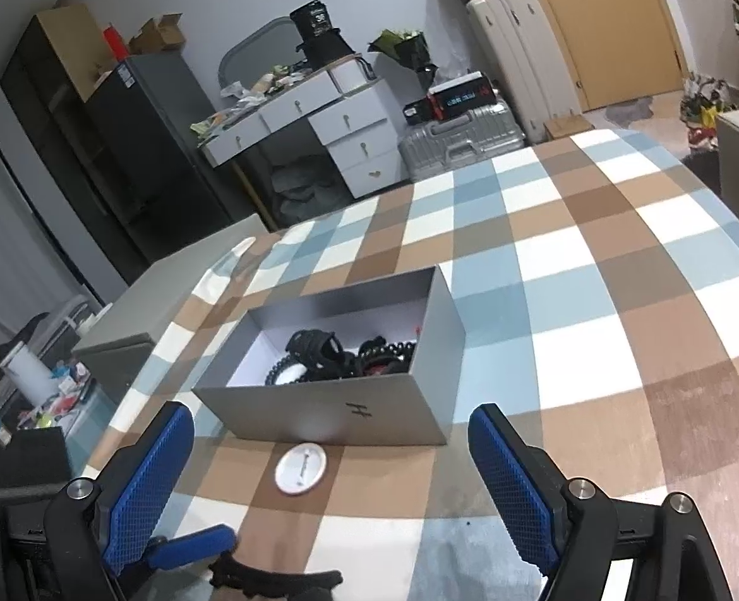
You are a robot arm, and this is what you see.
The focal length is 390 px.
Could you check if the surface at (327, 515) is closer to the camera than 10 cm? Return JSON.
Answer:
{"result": false}
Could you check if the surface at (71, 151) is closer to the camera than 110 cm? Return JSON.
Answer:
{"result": false}
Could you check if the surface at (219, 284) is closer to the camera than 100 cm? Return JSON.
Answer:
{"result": true}
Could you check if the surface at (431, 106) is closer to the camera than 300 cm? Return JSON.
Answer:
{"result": true}
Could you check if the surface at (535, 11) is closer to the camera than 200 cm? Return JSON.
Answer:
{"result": true}
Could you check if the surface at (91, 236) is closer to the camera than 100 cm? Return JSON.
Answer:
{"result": false}
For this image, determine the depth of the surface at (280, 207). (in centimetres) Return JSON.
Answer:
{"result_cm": 210}
